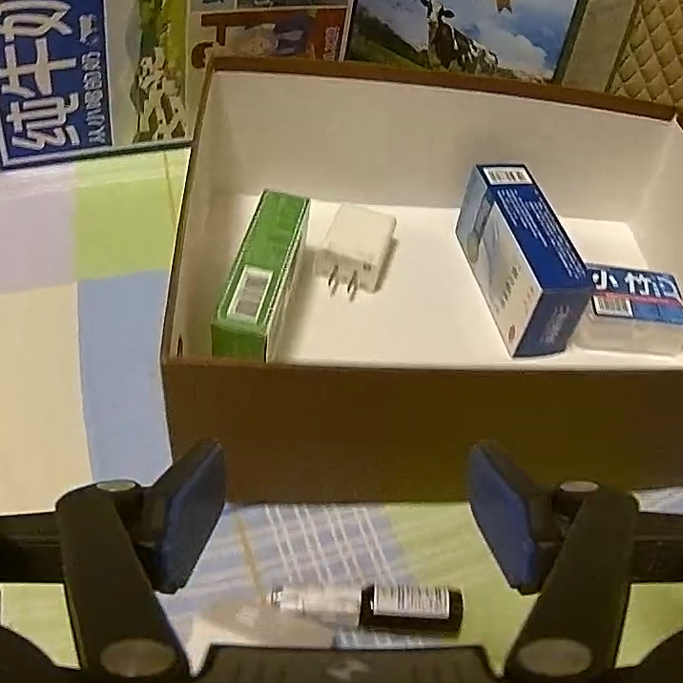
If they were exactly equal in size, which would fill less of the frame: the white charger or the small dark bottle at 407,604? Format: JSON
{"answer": "the white charger"}

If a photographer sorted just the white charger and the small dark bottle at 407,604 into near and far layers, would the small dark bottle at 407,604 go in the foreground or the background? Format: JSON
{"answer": "the foreground"}

